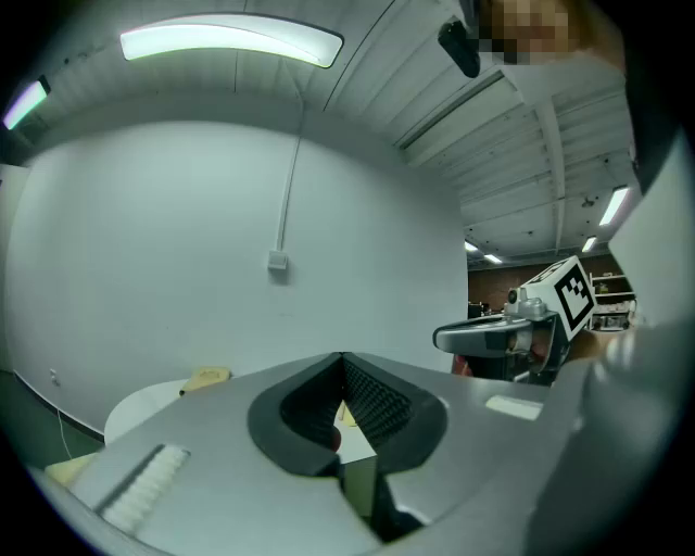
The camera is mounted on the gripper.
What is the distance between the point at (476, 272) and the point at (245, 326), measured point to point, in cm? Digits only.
635.9
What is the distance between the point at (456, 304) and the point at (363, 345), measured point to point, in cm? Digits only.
117.4
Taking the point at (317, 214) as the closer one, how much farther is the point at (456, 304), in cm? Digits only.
58.3
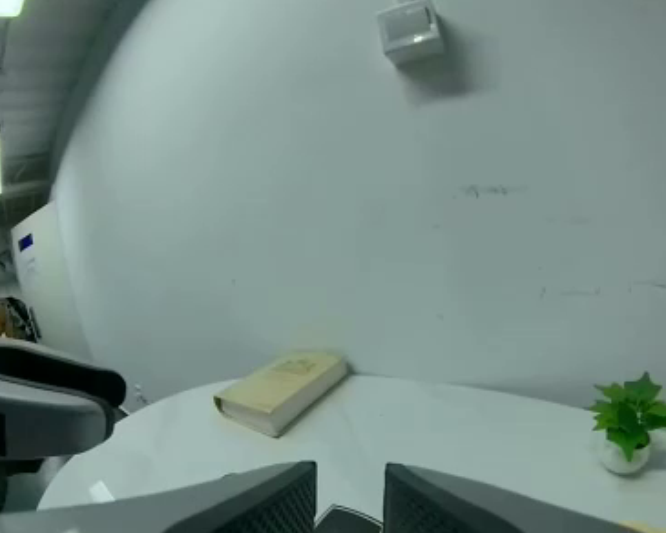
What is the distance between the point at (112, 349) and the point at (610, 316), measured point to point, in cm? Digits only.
239.7
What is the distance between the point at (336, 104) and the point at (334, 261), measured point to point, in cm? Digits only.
28.9
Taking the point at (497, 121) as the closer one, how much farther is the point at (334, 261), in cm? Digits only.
17.5
